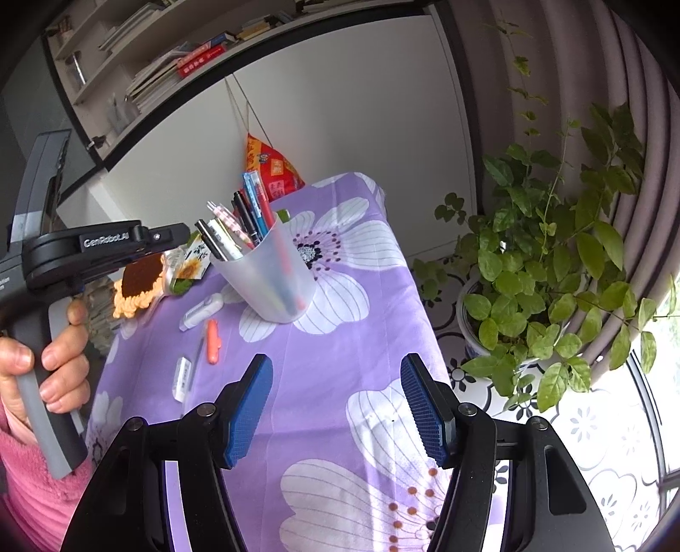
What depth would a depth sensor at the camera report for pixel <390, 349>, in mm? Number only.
207
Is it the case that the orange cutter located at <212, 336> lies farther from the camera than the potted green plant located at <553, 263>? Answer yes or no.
no
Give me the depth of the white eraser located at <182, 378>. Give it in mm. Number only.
253
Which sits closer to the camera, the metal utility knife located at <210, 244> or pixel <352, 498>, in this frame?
pixel <352, 498>
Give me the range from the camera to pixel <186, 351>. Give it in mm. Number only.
296
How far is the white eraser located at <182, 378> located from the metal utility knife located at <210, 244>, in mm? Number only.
159
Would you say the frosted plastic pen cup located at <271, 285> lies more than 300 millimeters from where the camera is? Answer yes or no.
no
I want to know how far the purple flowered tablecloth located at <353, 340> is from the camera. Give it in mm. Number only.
226
